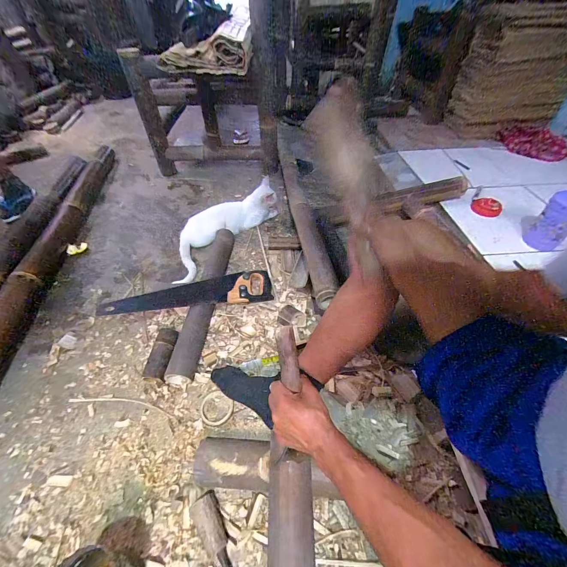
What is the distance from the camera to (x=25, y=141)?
1515mm

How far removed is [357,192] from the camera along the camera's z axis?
51.18 inches

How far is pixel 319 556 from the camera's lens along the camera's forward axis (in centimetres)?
45.5

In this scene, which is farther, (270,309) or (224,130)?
(224,130)

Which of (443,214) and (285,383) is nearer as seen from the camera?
(285,383)

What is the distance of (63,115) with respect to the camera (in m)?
1.55

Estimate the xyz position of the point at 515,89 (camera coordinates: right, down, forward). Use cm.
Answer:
(91.1, -76.1, 105.1)

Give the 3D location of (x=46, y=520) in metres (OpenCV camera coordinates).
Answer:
(-0.428, 0.428, 0.484)

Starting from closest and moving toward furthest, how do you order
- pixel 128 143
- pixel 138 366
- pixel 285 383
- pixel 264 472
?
1. pixel 285 383
2. pixel 264 472
3. pixel 138 366
4. pixel 128 143

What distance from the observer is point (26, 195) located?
111.3 cm

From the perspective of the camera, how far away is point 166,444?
56.0cm

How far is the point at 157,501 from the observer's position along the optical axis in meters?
0.50

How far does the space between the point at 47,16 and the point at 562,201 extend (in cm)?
226.7

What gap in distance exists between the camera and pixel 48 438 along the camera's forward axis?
0.57 m

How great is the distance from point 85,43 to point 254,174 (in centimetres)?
111.2

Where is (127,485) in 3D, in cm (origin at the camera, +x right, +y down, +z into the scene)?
(-30.4, 39.4, 52.1)

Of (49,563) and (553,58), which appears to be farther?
(553,58)

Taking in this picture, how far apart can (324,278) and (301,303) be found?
0.15 m

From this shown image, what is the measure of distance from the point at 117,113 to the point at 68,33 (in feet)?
1.20

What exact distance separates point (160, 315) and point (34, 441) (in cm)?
36.3

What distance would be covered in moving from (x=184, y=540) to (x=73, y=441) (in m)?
0.31

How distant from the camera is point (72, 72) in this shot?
4.986 feet

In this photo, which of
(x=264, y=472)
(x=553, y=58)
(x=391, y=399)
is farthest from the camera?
(x=553, y=58)
